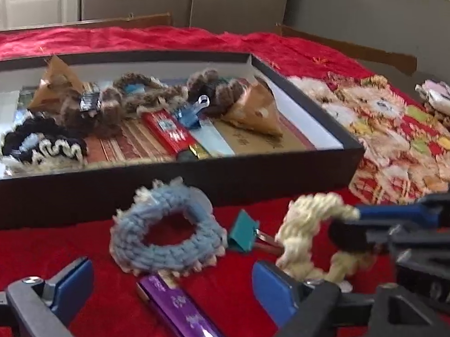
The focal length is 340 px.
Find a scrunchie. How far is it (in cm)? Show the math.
Pixel: (153, 205)
Opposite edges: (134, 202), (191, 271)
Size in the image = sqrt((191 - 134)**2 + (271 - 202)**2) = 89 px
True size ~ 5.0 cm
Depth = focal length * true size / size in the image = 340 * 5.0 / 89 = 19.1 cm
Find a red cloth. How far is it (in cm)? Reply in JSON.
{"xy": [112, 321], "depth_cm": 15.7}
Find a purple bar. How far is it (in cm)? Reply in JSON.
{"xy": [197, 333], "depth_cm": 14.6}
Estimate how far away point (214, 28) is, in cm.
136.8
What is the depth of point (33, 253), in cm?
18.2
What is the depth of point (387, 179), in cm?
27.5
